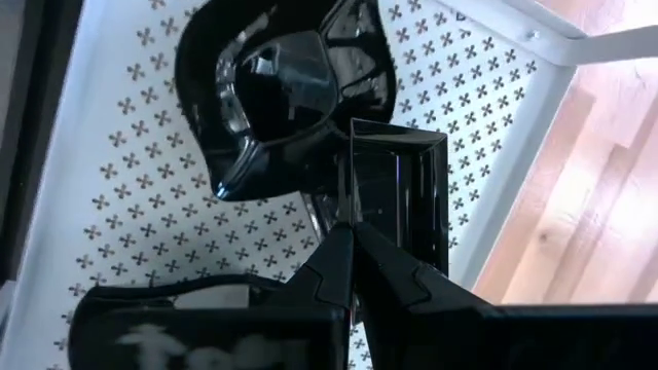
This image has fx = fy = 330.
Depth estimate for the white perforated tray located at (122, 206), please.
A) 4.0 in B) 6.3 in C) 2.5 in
B

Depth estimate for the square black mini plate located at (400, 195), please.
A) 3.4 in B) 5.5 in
B

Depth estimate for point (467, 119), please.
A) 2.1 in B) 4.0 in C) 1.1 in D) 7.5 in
D

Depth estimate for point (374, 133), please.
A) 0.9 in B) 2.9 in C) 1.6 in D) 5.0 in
D

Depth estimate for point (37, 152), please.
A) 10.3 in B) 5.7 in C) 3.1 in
B

